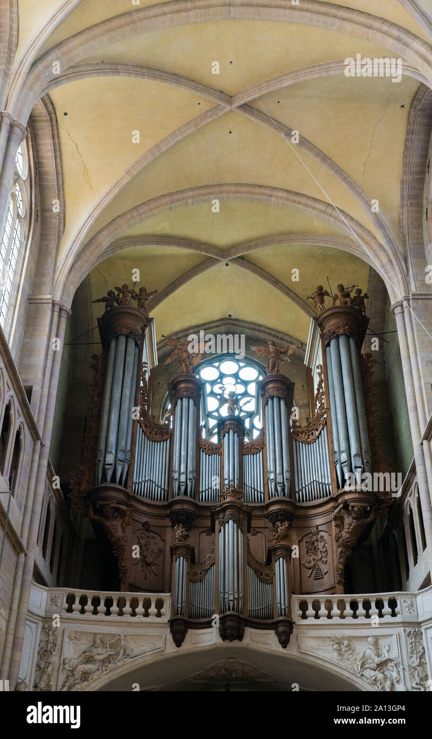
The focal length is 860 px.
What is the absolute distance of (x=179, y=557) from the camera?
14977mm

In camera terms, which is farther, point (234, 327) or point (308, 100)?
point (234, 327)

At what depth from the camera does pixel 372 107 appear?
16906 mm

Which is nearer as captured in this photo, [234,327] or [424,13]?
[424,13]

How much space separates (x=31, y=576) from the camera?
13727 mm

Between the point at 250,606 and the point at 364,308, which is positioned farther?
the point at 364,308

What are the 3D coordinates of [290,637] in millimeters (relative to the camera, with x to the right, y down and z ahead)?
(1244, 4473, 14391)

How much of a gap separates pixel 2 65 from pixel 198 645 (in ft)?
32.2

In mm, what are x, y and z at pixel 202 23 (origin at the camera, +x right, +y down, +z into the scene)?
(-249, -6241, 15516)

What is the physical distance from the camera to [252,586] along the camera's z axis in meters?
14.9

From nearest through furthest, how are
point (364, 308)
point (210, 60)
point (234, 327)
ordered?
1. point (210, 60)
2. point (364, 308)
3. point (234, 327)

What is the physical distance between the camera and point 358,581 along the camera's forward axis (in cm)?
1762

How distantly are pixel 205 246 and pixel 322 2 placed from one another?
707 cm

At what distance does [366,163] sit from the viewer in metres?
17.7

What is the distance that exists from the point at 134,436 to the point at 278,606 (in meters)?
4.87

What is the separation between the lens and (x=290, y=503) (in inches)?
664

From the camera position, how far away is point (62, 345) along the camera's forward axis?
1755cm

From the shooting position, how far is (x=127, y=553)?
1620 centimetres

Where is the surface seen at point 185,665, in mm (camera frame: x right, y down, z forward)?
(-529, 5078, 14781)

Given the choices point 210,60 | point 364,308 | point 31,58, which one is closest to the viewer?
point 31,58

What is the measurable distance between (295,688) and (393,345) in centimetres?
844

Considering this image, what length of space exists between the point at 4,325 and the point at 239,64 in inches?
262

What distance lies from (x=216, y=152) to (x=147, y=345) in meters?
5.22
